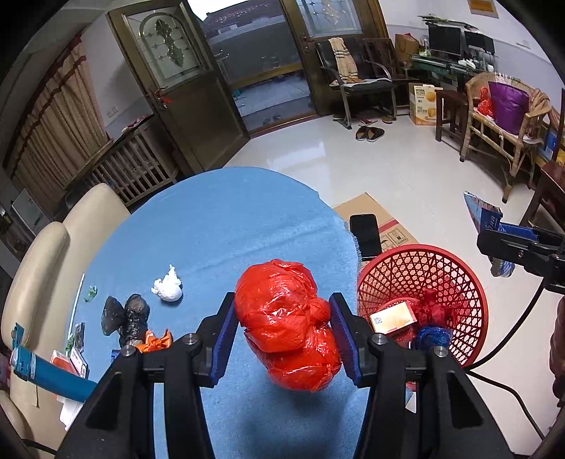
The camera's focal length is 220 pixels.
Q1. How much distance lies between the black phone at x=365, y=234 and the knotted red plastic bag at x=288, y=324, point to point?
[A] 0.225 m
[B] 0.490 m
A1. [B] 0.490 m

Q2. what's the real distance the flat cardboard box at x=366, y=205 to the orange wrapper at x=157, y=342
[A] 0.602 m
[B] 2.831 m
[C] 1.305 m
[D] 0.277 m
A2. [A] 0.602 m

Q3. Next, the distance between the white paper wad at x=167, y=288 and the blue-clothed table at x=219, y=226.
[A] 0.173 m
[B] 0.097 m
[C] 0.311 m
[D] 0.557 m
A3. [A] 0.173 m

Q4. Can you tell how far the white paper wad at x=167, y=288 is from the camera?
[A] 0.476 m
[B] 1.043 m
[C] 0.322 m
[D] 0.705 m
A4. [C] 0.322 m

